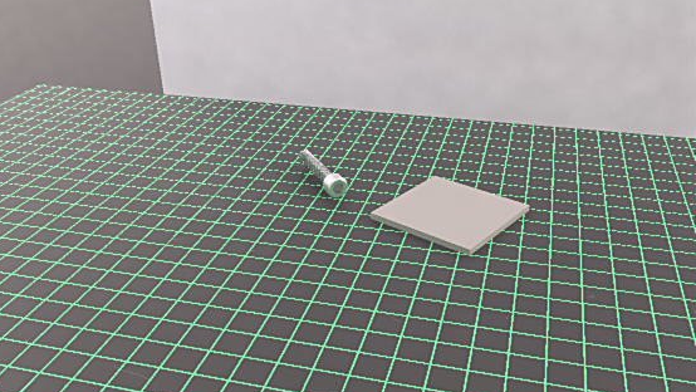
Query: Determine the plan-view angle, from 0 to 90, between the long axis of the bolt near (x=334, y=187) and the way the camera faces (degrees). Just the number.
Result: 24
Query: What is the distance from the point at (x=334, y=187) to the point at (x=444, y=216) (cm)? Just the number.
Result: 10.1
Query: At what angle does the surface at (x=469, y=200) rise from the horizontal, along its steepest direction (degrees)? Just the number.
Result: 0
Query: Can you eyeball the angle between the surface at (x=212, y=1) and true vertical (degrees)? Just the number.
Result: 0
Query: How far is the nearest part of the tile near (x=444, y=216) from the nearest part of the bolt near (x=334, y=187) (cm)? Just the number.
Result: 4.0
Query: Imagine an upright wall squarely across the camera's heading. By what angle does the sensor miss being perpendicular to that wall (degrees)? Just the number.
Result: 64
